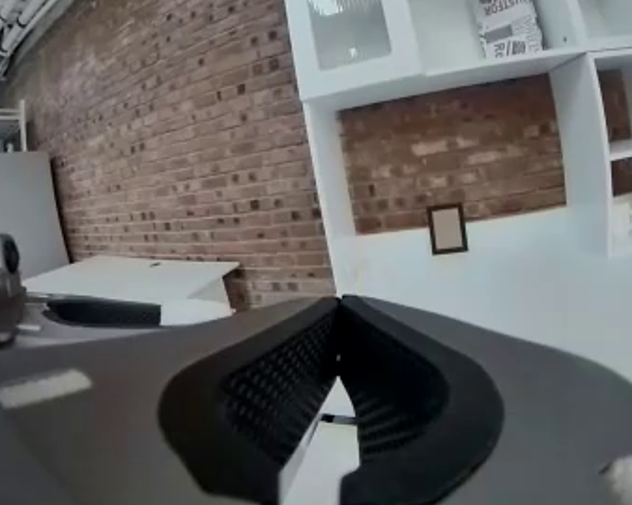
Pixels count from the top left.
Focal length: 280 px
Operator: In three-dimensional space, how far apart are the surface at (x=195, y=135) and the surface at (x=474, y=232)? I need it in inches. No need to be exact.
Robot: About 45 in.
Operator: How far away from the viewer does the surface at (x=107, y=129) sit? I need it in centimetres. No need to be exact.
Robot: The camera is 130 cm from the surface at (x=107, y=129).
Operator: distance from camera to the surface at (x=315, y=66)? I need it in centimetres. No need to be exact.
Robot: Close to 55 cm.
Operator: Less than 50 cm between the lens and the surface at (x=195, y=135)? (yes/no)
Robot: No
